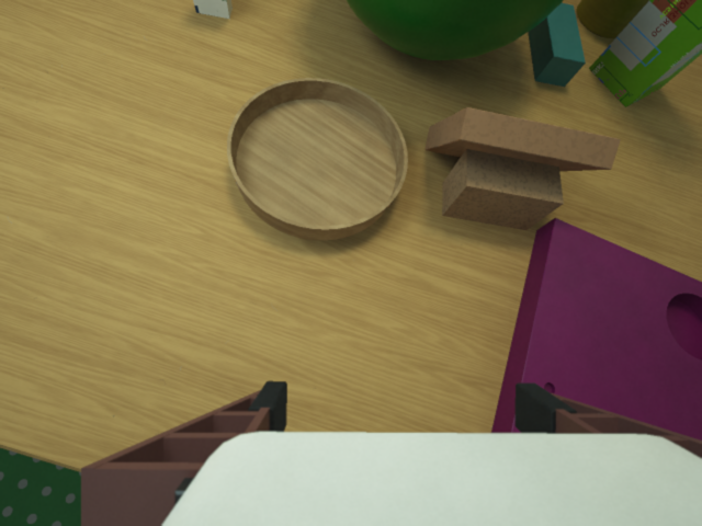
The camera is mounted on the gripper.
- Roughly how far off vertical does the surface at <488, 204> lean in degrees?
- 0 degrees.
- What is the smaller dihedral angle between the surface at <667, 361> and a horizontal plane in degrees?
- 0 degrees.
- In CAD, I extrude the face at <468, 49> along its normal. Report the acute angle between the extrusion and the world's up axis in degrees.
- 61 degrees.
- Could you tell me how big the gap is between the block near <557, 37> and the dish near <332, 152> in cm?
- 18 cm.
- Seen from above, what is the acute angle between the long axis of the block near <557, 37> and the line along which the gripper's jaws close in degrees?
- 86 degrees.
